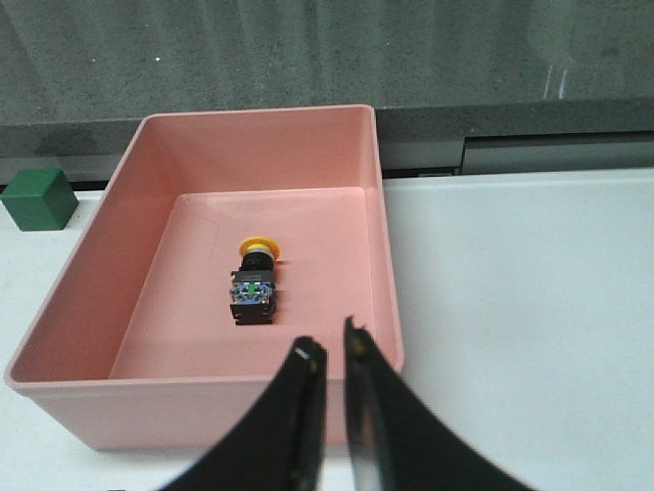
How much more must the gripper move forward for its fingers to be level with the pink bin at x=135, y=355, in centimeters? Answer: 26.4 centimeters along the approach axis.
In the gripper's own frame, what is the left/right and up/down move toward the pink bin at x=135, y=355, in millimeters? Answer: Go 164 millimeters to the left and 175 millimeters down.
